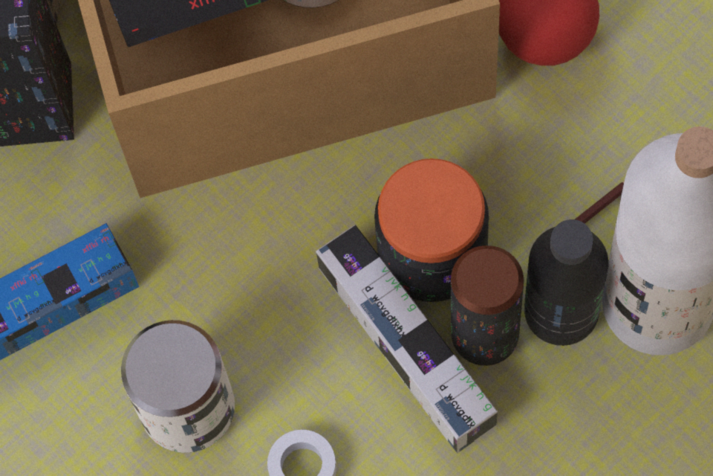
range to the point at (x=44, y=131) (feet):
5.7
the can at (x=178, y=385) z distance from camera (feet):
5.2
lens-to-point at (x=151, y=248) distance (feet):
5.7
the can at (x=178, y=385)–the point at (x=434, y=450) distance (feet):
0.7
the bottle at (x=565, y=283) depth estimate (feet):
5.2
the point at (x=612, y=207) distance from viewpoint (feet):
5.7
